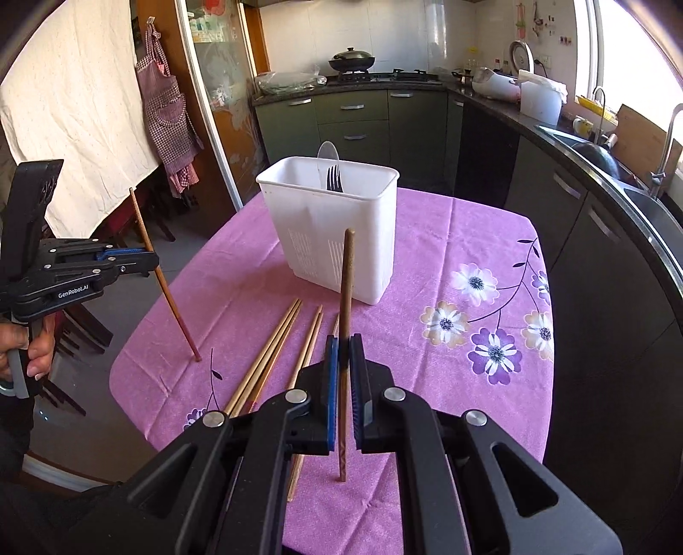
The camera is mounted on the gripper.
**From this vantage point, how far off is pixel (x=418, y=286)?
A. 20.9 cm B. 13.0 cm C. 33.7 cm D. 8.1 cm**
C

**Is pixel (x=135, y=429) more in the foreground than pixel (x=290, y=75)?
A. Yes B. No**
A

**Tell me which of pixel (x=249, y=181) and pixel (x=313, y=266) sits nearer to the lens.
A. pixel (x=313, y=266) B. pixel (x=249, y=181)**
A

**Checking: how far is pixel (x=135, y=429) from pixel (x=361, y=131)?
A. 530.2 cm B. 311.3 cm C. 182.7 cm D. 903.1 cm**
C

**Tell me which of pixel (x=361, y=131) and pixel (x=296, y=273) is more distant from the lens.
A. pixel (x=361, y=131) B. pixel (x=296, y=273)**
A

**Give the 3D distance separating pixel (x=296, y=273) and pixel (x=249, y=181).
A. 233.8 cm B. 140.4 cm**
B

